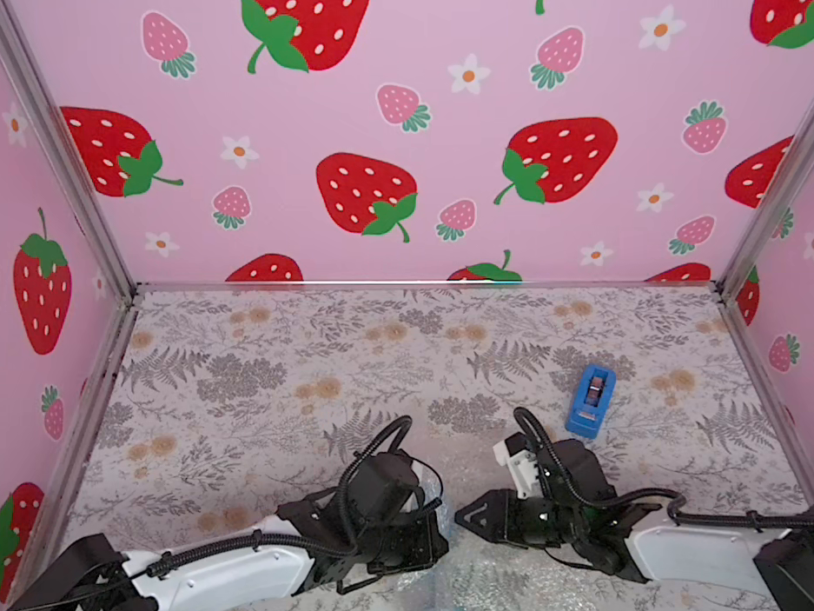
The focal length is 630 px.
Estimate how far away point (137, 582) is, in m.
0.466
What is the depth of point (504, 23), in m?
0.905
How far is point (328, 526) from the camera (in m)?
0.655
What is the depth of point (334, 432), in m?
1.035
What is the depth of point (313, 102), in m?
0.978
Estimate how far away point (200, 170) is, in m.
1.089
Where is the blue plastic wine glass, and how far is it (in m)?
(429, 601), 0.794 m
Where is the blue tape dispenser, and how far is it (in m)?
(593, 393), 1.026 m
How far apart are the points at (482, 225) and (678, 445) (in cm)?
50.9
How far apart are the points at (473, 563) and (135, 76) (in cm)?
87.1
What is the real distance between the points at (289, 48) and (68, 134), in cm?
39.2
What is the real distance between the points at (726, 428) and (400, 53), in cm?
78.8
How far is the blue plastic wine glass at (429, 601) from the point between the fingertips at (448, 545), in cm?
7.6
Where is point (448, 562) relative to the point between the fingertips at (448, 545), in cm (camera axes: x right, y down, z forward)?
0.5, 4.1, 5.4
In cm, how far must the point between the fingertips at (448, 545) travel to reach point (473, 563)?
8.0
